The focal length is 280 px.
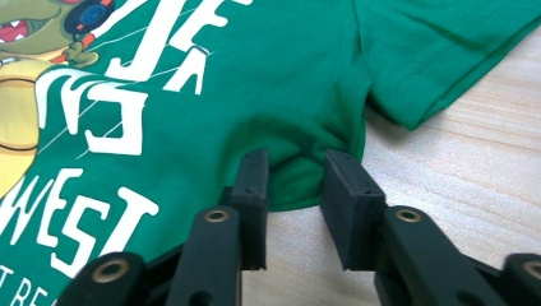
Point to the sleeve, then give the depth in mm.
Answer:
(440, 70), 107 mm

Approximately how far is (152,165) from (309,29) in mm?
92

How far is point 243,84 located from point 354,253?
0.266 ft

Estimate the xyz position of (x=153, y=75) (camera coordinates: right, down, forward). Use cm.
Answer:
(-5.7, -3.8, 13.5)

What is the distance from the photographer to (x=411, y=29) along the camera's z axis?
0.12 meters

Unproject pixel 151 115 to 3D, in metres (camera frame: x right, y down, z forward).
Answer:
(-0.049, -0.015, 0.114)

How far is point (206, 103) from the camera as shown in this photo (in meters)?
0.12

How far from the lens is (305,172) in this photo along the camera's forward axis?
0.10 metres

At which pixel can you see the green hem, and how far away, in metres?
(296, 205), 0.096 metres

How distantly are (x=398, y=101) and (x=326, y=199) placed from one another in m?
0.05

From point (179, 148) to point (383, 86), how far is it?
0.08 metres

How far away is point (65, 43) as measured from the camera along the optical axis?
160mm

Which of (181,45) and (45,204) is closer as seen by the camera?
(45,204)

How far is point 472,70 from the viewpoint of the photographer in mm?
112

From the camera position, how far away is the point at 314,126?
103 millimetres

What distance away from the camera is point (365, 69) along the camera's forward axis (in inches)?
4.40

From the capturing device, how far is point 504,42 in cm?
11.9

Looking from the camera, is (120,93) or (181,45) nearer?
(120,93)
